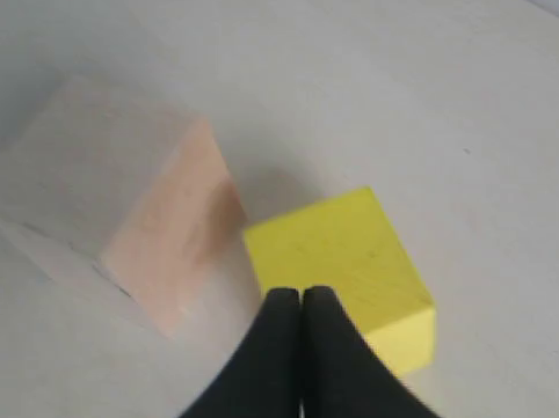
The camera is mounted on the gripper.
Query: What left-right shift would put the TCP in line with the yellow cube at <338, 242> in cm? Roughly is fine. Digits only. Count right as positive.
Result: +2
Query: What left-right shift would put the TCP in line with the small wooden cube at <116, 175> in cm? Roughly is fine. Digits only. Count right as positive.
Result: -8
Query: How far is the yellow cube at <338, 242> beyond where the jaws currently end, along the gripper axis in cm? Roughly is fine. Digits only.
Result: 11
Query: Ignoring left-right and up-down, how far ahead of the fingers along the approach axis is the small wooden cube at <116, 175> in cm? Roughly is fine. Digits only.
Result: 13
